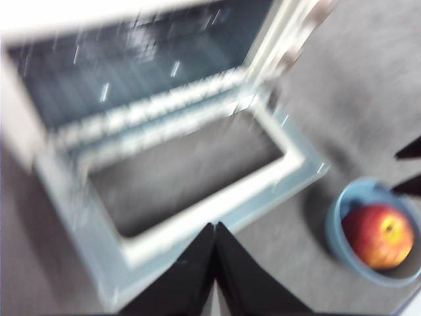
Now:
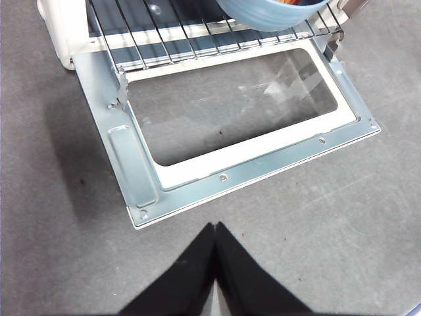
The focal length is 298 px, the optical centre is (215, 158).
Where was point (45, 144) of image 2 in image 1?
[18, 235]
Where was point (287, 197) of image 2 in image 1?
[252, 243]
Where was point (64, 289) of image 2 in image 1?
out of view
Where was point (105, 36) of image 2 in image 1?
[60, 129]
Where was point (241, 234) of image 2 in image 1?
hidden
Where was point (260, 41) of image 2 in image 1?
[208, 104]
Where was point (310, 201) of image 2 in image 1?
[274, 243]
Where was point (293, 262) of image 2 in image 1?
hidden
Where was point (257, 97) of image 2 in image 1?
[215, 150]
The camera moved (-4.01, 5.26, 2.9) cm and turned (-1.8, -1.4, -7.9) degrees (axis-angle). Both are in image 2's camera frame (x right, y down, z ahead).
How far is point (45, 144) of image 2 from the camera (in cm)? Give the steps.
Same point in image 1: (18, 235)
Lens distortion: small
Without the rotation = (18, 235) rotated by (1.8, 1.4, 7.9) degrees = (22, 197)
Shift in y = 197 - 144 = 53 px
Pixels from centre = 197 - 158 = 39 px
Depth = (focal length * move down - pixels from centre * move ahead) / shift = (298 * 5.26 - 39 * 2.9) / 53 = (1567.48 - 113.1) / 53 = 1454.38 / 53 = 27.4 cm
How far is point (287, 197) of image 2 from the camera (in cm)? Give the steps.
Same point in image 1: (252, 243)
Lens distortion: small
Without the rotation = (252, 243) rotated by (1.8, 1.4, 7.9) degrees = (248, 238)
Shift in y = 238 - 197 = 41 px
Pixels from centre = 238 - 158 = 80 px
Depth = (focal length * move down - pixels from centre * move ahead) / shift = (298 * 5.26 - 80 * 2.9) / 41 = (1567.48 - 232) / 41 = 1335.48 / 41 = 32.6 cm
